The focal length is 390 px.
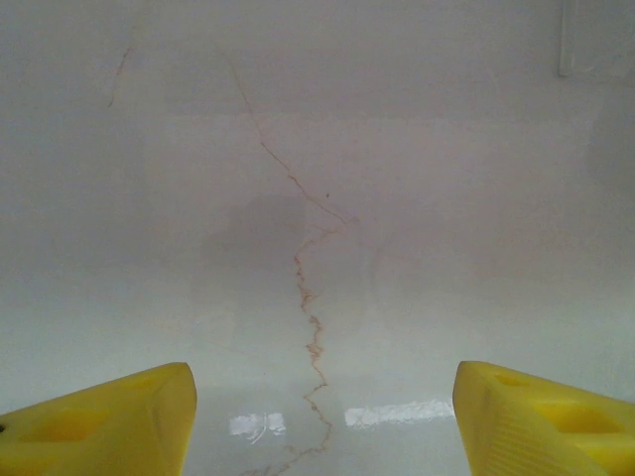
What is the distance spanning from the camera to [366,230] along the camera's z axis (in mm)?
165

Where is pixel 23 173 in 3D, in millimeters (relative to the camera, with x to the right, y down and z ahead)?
(-112, -25, 147)

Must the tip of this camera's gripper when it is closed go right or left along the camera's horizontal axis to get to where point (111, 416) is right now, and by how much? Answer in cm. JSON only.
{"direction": "left", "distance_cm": 3.8}

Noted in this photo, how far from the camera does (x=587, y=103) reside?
175 mm

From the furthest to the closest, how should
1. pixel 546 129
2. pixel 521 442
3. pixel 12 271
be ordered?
pixel 546 129, pixel 12 271, pixel 521 442

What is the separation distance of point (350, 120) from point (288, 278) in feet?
0.231

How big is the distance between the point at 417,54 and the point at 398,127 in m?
0.032

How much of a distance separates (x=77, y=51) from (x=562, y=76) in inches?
7.98

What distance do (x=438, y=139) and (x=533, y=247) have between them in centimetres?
6.6

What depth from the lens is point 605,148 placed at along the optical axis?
0.177 m

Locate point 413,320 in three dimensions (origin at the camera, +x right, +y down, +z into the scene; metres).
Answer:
(0.041, 0.036, 0.170)

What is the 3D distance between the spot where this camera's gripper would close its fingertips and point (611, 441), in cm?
5.5

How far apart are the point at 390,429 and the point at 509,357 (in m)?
0.063

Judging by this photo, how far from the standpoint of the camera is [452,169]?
169 mm

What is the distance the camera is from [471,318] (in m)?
0.173

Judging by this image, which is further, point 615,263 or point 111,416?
point 615,263

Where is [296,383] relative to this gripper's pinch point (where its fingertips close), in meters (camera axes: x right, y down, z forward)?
(-0.011, 0.027, 0.071)

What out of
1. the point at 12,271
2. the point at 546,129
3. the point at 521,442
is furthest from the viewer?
the point at 546,129

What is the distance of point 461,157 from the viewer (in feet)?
0.554

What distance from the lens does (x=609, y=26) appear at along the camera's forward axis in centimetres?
17.5

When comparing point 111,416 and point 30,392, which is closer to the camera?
point 111,416

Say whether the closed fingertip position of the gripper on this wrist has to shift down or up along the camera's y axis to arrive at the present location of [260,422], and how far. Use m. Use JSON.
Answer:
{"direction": "down", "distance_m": 0.043}

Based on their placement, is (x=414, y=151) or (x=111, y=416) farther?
(x=414, y=151)

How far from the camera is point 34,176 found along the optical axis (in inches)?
5.82

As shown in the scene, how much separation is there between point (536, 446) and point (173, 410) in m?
0.068

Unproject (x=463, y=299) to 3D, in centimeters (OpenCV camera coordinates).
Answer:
(6.4, 2.8, 17.2)

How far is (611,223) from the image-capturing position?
179 mm
